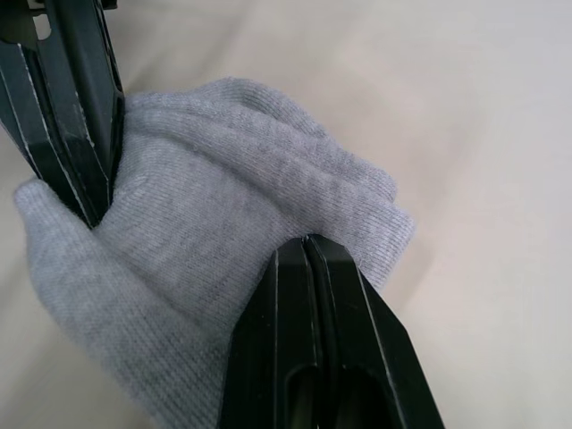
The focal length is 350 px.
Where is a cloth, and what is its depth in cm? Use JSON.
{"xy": [229, 173], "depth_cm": 9.9}
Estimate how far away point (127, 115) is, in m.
0.10
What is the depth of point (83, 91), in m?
0.09
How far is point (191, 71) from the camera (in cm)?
14.8
